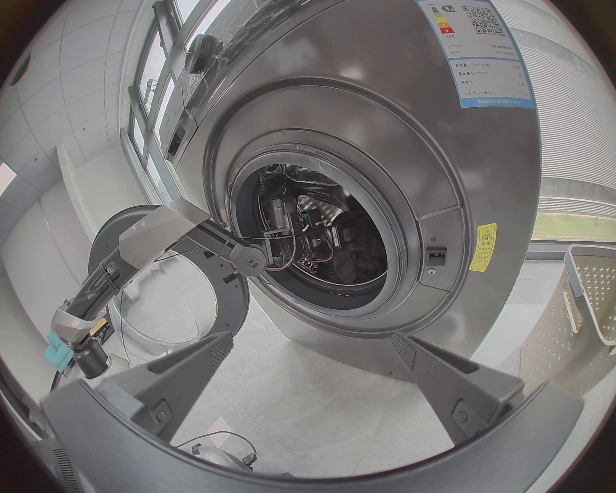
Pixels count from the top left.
Pick the nearer of pixel 257,385 and pixel 389,144.
pixel 389,144
Report the depth value at pixel 363,392. (in cm) Number only.
38.6
Depth check: is pixel 230,144 in front of pixel 361,330 from the camera's point of view? (Y/N)
Y
Pixel 333,305: more than 16 cm from the lens or not? (Y/N)
Y
How far away does pixel 423,198 sit from the point where this was shot? (in cm) Number only.
13.0
What is the distance between pixel 389,144 and pixel 230,144, measured point to point? (in cm) Number only.
20.2
Distance, pixel 423,198 to pixel 333,305? (in cm) Number only.
26.2
